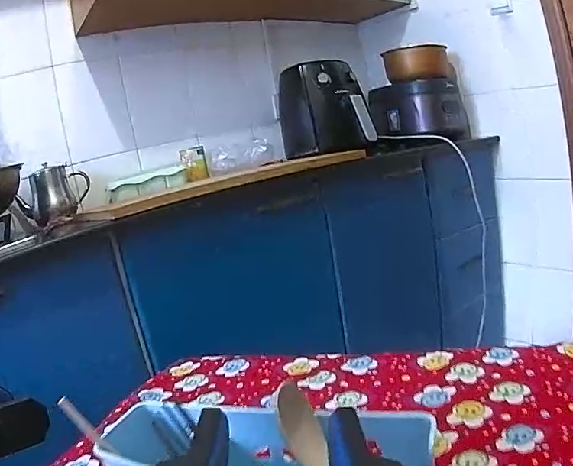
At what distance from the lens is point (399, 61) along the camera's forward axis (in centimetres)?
142.4

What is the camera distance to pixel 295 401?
0.775 ft

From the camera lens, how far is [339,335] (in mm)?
1088

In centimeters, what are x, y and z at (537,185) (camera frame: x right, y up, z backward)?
(81.2, 18.0, -137.0)

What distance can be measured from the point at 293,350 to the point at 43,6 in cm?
117.4

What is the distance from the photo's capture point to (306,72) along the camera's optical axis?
50.05 inches

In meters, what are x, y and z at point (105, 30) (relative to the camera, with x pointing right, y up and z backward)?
(-0.515, 0.606, -1.207)

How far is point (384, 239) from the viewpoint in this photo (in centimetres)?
117.0

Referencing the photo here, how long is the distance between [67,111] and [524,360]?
122.5 cm

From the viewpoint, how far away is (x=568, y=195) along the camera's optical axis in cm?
128.4

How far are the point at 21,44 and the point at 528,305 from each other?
180.6cm

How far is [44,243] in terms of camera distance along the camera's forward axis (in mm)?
690

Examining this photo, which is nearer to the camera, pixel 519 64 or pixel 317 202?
pixel 317 202

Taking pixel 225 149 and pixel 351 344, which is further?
pixel 225 149

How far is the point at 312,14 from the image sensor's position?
5.095 feet

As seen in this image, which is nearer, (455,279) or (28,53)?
(28,53)

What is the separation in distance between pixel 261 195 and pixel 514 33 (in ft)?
3.369
